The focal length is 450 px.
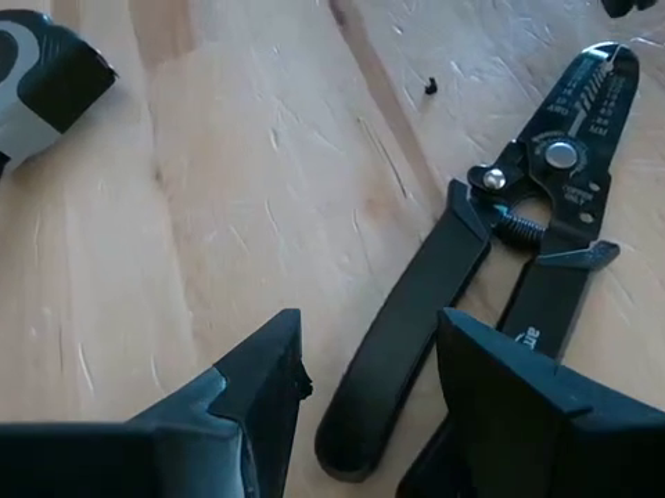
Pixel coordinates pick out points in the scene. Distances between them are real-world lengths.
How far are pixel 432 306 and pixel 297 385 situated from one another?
49mm

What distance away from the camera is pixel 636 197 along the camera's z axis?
0.138 meters

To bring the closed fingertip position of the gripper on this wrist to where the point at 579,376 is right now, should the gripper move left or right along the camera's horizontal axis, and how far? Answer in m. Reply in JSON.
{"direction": "right", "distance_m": 0.029}

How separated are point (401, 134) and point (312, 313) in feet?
0.239

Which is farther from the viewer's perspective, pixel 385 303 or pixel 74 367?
pixel 74 367

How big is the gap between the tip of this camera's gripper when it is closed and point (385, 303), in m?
0.023

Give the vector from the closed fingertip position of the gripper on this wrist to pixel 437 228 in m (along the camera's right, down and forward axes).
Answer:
(0.022, -0.025, 0.027)

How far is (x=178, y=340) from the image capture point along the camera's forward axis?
149 mm

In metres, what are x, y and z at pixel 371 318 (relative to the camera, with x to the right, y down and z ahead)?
(0.012, 0.022, 0.139)

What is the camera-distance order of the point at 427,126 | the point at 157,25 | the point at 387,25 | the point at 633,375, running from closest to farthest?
the point at 633,375 < the point at 427,126 < the point at 387,25 < the point at 157,25

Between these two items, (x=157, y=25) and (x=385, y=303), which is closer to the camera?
(x=385, y=303)

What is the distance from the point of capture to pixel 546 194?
13.9 centimetres

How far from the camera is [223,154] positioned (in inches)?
6.95

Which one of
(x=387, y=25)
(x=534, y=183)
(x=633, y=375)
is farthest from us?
(x=387, y=25)

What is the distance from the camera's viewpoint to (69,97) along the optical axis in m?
0.187

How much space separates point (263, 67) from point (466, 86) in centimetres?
8.5

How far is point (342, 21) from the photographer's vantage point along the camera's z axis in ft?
0.633

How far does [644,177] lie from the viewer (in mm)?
140

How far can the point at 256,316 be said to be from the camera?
0.147 metres

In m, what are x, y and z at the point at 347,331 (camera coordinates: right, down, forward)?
(0.005, 0.026, 0.139)

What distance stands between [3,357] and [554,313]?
0.184 m

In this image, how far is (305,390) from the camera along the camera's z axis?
0.133 meters

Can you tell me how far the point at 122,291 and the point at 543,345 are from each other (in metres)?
0.138

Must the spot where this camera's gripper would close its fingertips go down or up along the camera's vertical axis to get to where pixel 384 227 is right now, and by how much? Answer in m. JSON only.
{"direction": "up", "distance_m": 0.026}

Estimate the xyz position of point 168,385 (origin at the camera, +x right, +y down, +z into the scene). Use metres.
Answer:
(-0.053, 0.044, 0.143)

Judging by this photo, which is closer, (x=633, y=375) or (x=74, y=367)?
(x=633, y=375)

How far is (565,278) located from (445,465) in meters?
0.059
